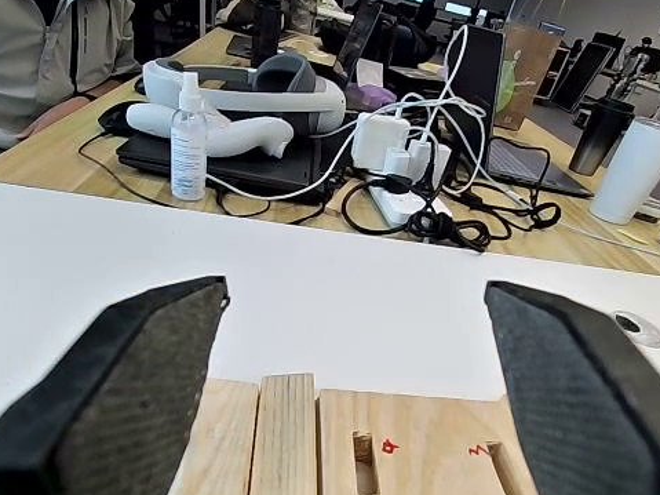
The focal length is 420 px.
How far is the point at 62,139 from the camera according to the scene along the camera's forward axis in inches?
24.09

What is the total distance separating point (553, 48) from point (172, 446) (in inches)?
53.46

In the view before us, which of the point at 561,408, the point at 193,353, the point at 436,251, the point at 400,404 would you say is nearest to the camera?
the point at 561,408

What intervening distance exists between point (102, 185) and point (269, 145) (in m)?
0.21

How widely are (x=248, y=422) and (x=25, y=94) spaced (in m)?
0.87

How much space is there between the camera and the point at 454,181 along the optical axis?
74.4cm

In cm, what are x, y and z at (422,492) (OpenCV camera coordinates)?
(5.0, 13.4, 21.6)

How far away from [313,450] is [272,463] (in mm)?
25

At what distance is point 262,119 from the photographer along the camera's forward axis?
1.905ft

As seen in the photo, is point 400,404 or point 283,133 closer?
point 400,404

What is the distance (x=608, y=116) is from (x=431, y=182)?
1.857 ft

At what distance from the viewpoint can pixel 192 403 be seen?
0.08 m

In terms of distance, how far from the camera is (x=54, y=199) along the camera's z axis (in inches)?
18.48

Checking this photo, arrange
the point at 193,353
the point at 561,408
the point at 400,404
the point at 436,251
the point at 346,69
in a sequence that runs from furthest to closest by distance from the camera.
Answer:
the point at 346,69 > the point at 436,251 > the point at 400,404 > the point at 193,353 > the point at 561,408

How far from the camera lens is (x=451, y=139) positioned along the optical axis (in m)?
0.70

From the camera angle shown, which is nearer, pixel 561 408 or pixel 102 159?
pixel 561 408

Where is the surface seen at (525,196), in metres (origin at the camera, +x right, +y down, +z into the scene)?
(0.366, -0.095, 0.767)

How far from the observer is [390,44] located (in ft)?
3.42

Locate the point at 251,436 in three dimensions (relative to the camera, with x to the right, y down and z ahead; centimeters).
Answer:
(-4.5, 10.8, 23.5)

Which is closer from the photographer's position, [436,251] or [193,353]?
[193,353]

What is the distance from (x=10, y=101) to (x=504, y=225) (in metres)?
0.91

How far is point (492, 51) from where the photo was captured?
0.72 metres

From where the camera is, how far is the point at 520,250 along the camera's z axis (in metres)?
0.58
